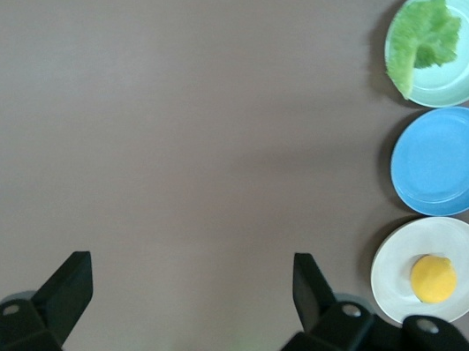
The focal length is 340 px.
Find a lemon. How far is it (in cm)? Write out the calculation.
Pixel: (434, 278)
Edge pixels: (433, 255), (433, 302)
Apparent size = 302 - 255 = 47 px
Real size ≈ 8.3 cm
Depth = focal length · real size / apparent size = 340 · 8.3 / 47 = 60.0 cm
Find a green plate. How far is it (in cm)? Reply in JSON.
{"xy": [468, 73], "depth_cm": 58.4}
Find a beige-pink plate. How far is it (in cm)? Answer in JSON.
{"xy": [395, 267], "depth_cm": 64.0}
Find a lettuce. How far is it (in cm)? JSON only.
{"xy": [425, 38], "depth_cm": 54.7}
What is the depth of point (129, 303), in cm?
65.1
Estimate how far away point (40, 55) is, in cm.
56.1
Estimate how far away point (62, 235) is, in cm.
62.1
